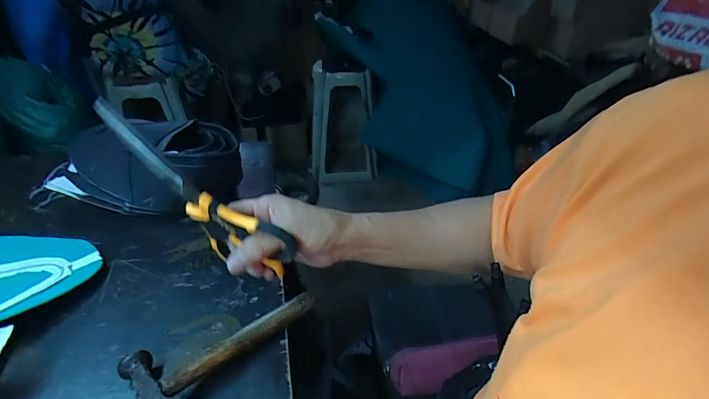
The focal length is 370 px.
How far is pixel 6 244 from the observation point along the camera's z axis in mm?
476

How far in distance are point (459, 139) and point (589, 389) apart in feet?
5.781

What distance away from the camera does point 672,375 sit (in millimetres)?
163

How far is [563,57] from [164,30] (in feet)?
5.047

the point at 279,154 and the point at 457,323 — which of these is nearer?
the point at 457,323

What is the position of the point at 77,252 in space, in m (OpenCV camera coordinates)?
(-0.355, 0.067, 0.480)

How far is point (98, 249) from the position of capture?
19.30 inches

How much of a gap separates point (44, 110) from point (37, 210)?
1.306 meters

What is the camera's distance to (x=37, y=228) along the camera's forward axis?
0.526m

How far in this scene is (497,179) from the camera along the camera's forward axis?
2.004 meters

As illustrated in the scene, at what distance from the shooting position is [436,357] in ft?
1.805

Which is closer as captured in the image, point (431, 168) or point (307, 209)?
point (307, 209)

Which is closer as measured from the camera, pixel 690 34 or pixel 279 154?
pixel 690 34

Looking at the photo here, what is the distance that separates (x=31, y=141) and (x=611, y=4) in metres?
2.088

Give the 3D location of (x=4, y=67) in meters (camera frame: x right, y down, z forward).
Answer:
(-1.347, -0.510, 1.445)

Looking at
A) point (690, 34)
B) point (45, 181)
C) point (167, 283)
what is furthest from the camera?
point (690, 34)

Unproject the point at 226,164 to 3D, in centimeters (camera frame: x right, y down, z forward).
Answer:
(-18.4, -5.1, 54.0)

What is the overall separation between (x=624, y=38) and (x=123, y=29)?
71.25 inches

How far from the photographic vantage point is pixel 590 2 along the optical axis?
0.991m

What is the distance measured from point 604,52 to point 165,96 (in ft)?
5.242

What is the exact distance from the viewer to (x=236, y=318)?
42.1 cm

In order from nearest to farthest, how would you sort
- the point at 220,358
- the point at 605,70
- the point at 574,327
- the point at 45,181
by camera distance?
the point at 574,327 < the point at 220,358 < the point at 45,181 < the point at 605,70

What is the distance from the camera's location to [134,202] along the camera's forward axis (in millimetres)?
542
